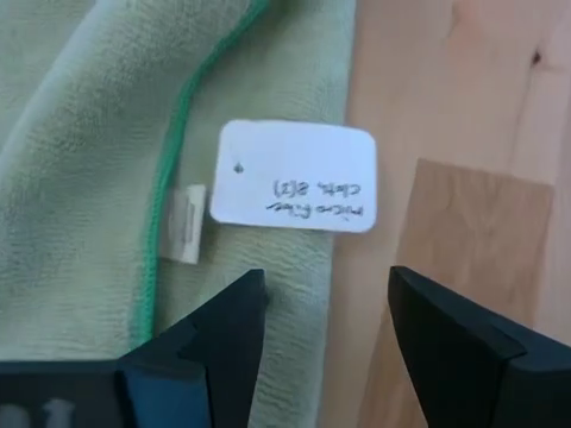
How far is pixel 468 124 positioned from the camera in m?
0.140

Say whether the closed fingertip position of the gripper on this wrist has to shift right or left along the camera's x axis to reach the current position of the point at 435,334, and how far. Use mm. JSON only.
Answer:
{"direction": "right", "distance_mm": 19}

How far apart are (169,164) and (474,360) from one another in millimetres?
110

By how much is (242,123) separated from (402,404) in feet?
0.336

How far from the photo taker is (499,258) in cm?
12.6

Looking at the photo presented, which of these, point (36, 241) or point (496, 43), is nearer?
point (36, 241)

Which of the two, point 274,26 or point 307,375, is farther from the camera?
point 274,26

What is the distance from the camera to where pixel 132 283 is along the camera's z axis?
0.124 meters

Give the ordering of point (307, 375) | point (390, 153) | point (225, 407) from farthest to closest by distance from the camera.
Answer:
1. point (390, 153)
2. point (307, 375)
3. point (225, 407)

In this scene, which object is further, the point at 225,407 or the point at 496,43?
the point at 496,43

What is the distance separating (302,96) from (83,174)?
79 mm

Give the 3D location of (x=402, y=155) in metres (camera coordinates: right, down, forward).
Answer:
(0.043, -0.021, 0.140)

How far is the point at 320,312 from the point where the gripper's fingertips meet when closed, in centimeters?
1.4

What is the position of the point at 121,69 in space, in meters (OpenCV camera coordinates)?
(-0.052, -0.046, 0.123)

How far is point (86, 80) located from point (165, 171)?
37 mm

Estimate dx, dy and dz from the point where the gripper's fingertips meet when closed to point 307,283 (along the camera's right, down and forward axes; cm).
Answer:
(-0.4, 0.1, 0.9)

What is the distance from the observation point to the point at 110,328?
0.396ft

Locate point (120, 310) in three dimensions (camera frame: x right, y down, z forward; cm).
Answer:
(-5.2, 3.1, 12.2)

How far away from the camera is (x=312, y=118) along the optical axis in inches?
5.32

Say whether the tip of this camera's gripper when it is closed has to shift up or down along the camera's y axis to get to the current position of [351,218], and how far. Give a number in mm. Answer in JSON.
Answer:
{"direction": "up", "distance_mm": 19}

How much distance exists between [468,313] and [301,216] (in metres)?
0.055

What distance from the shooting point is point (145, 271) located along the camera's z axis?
12.5 centimetres

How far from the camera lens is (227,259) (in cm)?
12.5

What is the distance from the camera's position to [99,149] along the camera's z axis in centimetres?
12.9

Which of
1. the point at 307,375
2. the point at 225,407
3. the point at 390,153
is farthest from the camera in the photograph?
the point at 390,153

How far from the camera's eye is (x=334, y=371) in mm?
124

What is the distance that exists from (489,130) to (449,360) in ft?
0.321
